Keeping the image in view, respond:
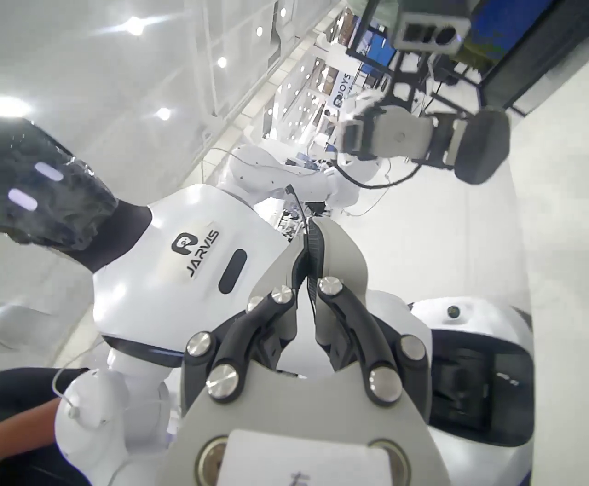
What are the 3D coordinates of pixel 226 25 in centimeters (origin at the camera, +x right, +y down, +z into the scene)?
(-131.3, -368.7, 358.0)

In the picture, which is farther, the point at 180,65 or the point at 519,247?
the point at 180,65

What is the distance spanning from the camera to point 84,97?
7.602ft

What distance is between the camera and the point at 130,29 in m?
2.344

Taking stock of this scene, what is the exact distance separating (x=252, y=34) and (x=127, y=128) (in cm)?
325.3

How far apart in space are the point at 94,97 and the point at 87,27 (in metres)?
0.734

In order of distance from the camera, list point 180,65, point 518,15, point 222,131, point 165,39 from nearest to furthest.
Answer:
point 518,15 < point 165,39 < point 180,65 < point 222,131

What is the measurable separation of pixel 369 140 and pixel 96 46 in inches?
143.67

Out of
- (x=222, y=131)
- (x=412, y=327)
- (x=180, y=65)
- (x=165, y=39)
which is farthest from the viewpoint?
(x=222, y=131)

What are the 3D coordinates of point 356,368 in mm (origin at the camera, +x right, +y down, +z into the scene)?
(16, 39, 63)

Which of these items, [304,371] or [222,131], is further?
[222,131]

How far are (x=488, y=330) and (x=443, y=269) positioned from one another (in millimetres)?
917

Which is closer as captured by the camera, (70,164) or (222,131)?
(70,164)

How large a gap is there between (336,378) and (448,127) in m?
0.228

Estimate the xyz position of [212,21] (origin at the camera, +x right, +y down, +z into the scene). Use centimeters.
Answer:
(-144.6, -349.6, 331.7)

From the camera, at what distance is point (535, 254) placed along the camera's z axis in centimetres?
31.6

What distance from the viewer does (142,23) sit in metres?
2.420

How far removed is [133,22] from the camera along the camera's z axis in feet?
7.606

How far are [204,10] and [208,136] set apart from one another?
2.115 m

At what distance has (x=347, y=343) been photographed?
0.249ft

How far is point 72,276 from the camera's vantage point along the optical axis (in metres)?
2.680

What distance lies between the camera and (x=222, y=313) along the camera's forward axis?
0.310 meters

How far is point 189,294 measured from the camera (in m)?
0.289
